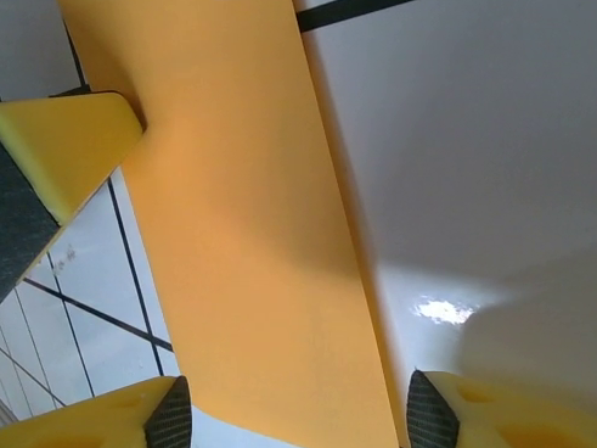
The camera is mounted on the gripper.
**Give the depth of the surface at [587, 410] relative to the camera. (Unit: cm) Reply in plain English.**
Roughly 8.2 cm.

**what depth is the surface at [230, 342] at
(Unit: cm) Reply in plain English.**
15.5 cm from the camera.

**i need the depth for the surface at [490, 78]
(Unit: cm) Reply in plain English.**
That's 7.6 cm.

